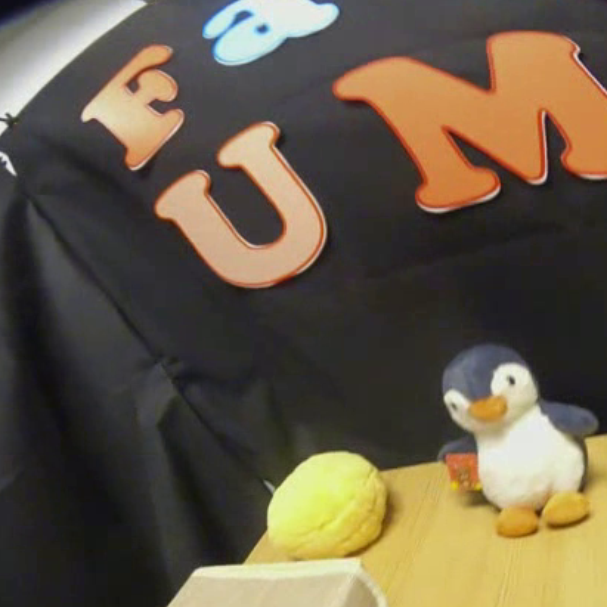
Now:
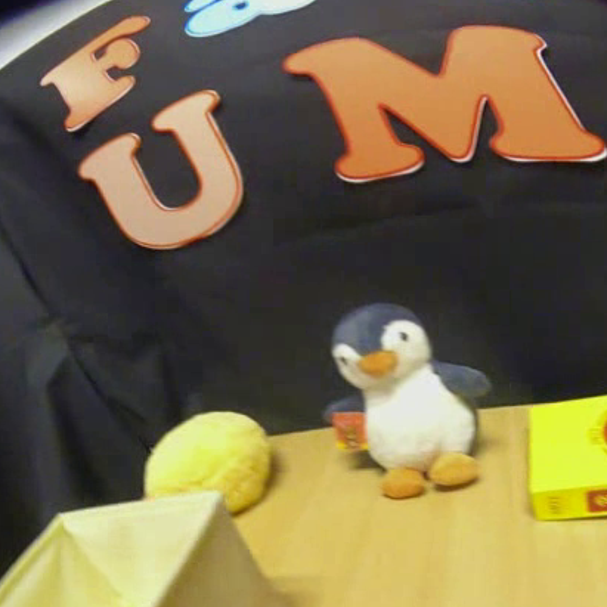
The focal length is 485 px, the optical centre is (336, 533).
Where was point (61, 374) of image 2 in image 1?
[170, 413]
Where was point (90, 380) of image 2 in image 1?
[200, 418]
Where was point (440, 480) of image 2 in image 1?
[553, 519]
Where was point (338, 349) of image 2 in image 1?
[449, 395]
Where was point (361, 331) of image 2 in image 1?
[469, 377]
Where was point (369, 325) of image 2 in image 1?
[476, 370]
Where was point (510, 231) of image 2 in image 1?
[596, 253]
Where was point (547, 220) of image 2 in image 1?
out of view
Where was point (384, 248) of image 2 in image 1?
[477, 279]
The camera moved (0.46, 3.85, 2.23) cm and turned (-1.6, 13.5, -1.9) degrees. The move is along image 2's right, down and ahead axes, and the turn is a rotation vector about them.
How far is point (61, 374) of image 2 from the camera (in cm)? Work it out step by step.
In image 1: (170, 413)
Lens distortion: too large to triangulate
Depth by eye ≈ 84.6 cm
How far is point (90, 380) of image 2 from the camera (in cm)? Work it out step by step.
In image 1: (200, 418)
Lens distortion: too large to triangulate
Depth by eye ≈ 89.3 cm
